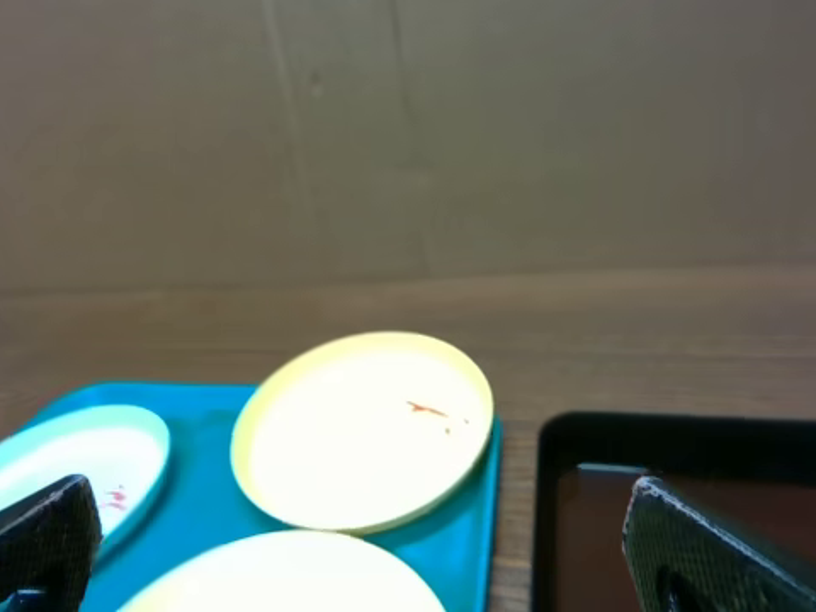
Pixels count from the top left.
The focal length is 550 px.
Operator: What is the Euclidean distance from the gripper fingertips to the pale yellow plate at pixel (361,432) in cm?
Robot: Distance is 30.8 cm.
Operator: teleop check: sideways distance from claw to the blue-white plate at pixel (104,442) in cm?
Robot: It comes to 21.3 cm to the left.
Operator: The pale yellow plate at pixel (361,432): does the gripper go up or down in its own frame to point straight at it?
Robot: Move the gripper down.
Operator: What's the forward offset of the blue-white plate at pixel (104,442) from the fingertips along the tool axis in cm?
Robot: Estimated 29.3 cm.
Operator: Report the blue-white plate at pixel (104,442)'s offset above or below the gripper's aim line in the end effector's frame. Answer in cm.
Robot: It's 22.3 cm down.
